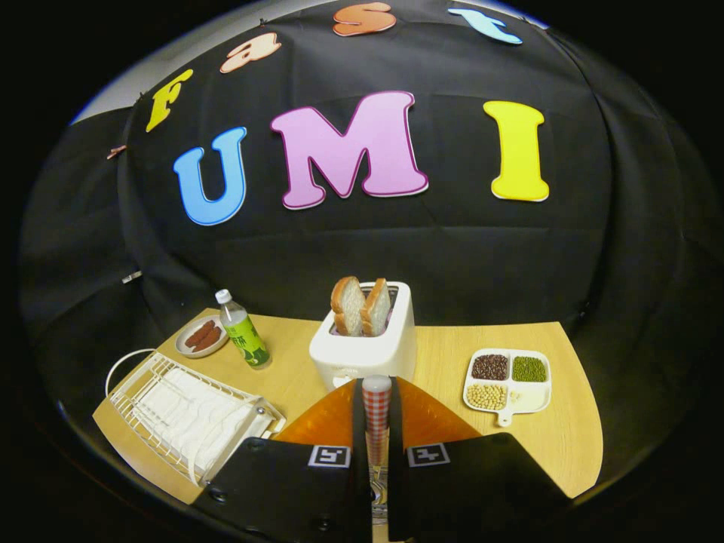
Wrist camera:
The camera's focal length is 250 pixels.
Input: Is the spoon at (376, 407) set back farther from the camera than the white divided tray at (507, 381)? Answer yes or no.
Output: No
Input: Who's farther from the camera here, the white toaster at (365, 343) or the surface at (363, 407)?
Output: white toaster at (365, 343)
Input: Give me the range from the camera to the surface at (395, 332). Measure in centimeters.
Output: 30.8
Input: Not the pixel distance, the real one: how far is the spoon at (376, 407) from the upright bottle at (243, 329)? Measure in centimeters.
Output: 42.0
